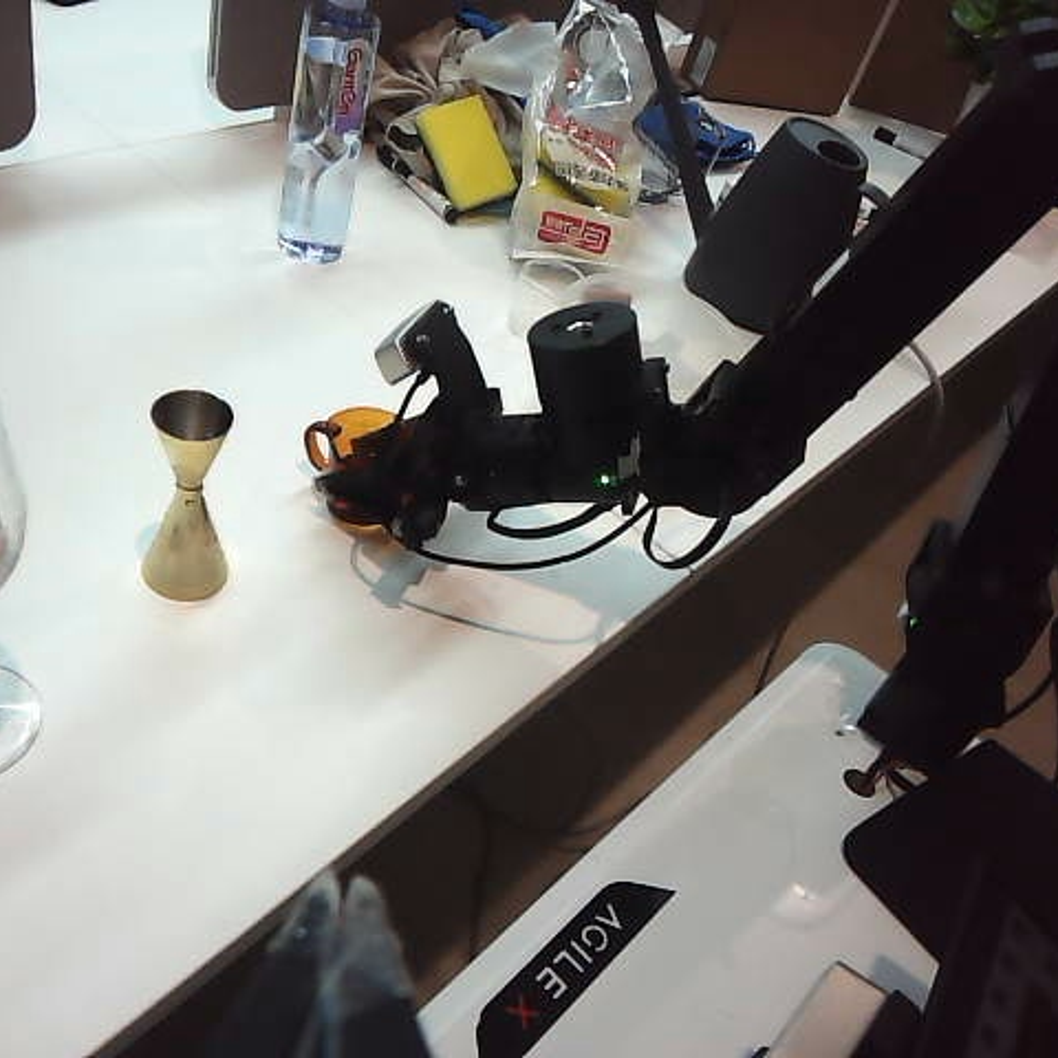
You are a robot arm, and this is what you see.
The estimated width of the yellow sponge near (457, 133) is sixty-nine millimetres.
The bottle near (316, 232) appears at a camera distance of eight hundred ninety-nine millimetres.
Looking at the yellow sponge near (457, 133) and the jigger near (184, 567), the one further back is the yellow sponge.
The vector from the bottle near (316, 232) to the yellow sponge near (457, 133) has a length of two hundred twenty-three millimetres.
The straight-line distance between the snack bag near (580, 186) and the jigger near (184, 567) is five hundred eighty-four millimetres.
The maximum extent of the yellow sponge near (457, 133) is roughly one hundred four millimetres.
